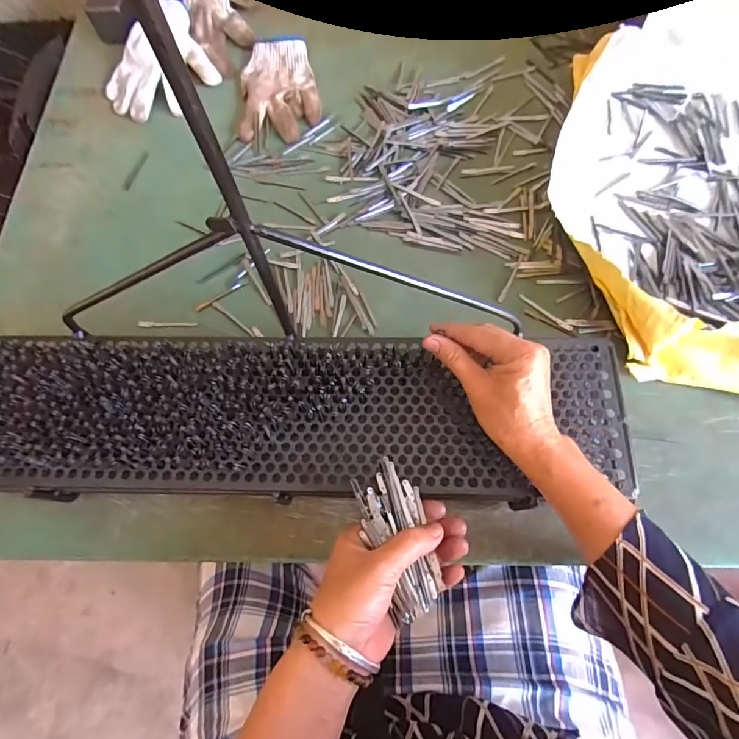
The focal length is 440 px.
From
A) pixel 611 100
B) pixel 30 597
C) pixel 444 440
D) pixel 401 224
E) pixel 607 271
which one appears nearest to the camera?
pixel 444 440

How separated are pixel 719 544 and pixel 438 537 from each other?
29.1 centimetres

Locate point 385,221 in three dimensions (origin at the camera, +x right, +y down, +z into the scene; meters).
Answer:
(0.020, -0.183, 0.547)

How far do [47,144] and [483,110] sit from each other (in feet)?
1.99

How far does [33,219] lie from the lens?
56.5 centimetres

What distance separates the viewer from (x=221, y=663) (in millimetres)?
437

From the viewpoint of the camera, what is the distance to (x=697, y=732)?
0.27m

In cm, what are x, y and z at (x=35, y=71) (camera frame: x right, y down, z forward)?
(-47.6, -42.5, 63.0)

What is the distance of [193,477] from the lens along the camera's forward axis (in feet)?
1.23

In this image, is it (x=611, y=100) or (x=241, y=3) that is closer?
(x=611, y=100)

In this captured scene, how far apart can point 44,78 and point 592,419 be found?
847 mm

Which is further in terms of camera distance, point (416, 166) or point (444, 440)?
point (416, 166)

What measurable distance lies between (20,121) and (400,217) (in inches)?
21.21

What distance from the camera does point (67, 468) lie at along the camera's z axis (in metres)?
0.38

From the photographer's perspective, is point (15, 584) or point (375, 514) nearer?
point (375, 514)

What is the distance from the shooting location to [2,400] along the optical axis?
39.2 cm

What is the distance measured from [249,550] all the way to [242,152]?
0.51m

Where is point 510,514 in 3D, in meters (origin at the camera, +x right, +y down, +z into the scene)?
(0.134, 0.138, 0.423)

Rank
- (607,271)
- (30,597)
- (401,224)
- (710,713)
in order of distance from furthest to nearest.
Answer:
(30,597), (401,224), (607,271), (710,713)

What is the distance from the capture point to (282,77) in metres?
0.64

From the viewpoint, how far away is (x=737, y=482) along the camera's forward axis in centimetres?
42.5

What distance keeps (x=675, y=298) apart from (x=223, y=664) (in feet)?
1.99

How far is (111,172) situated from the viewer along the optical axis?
0.60m
